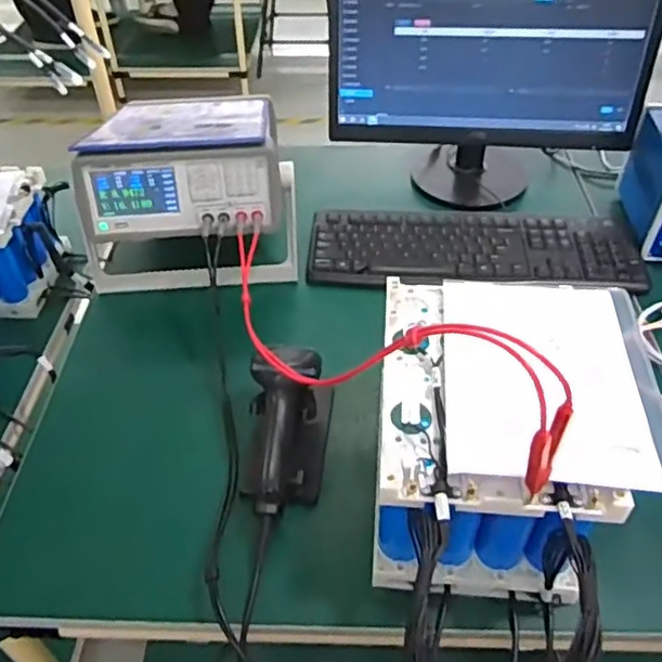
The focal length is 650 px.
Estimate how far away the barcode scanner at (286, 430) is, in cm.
64.1
